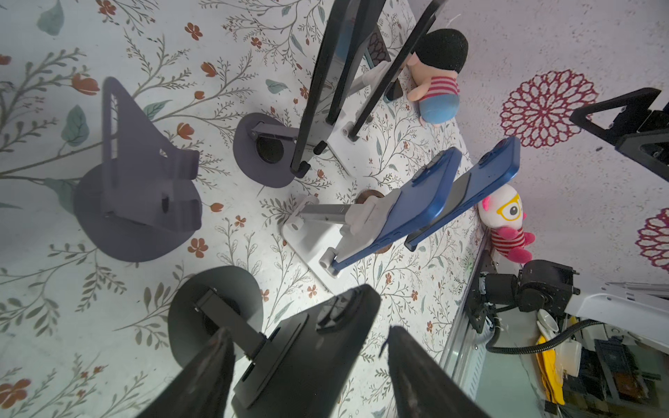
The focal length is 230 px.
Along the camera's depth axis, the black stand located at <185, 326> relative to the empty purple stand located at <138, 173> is farther.
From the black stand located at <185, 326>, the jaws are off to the right as seen in the photo.
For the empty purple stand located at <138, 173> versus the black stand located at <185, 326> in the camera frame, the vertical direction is up.
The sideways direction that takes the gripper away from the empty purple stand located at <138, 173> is right.
